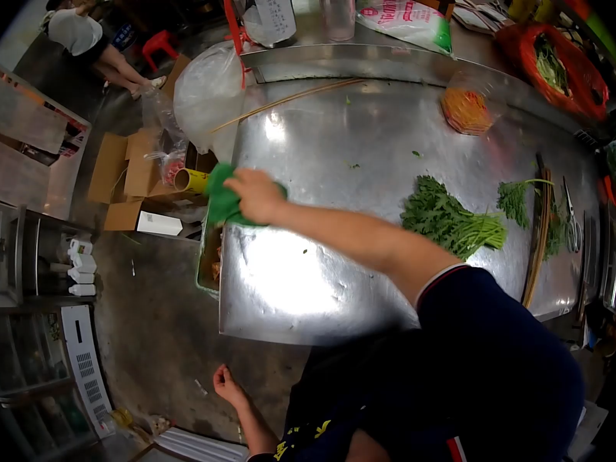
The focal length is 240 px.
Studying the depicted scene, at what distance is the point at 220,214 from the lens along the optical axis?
464mm

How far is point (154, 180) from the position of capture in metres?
1.060

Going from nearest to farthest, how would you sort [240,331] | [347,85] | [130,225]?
[240,331]
[347,85]
[130,225]

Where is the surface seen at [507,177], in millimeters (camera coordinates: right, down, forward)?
(482, -130, 410)

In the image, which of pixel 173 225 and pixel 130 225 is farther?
pixel 130 225

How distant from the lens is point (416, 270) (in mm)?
227

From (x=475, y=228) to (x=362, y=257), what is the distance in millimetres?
268

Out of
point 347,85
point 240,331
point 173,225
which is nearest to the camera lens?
point 240,331

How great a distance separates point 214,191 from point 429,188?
42.5 centimetres

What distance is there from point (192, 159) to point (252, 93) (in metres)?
0.497

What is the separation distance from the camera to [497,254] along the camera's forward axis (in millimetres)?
384

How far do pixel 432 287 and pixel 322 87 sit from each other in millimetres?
502

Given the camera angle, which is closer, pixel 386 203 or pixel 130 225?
pixel 386 203

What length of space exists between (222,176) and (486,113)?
0.627 metres

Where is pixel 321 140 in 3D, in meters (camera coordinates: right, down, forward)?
(0.029, -0.186, 0.464)

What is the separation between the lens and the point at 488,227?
0.364 m

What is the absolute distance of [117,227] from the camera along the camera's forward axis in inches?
43.27

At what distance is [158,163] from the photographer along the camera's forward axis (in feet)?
3.456

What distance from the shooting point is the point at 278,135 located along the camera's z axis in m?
0.475

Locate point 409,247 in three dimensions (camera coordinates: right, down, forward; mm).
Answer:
(106, 17, 233)

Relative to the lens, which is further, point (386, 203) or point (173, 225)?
point (173, 225)

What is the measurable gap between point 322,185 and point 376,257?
0.232 meters

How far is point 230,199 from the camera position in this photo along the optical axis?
45.2 cm
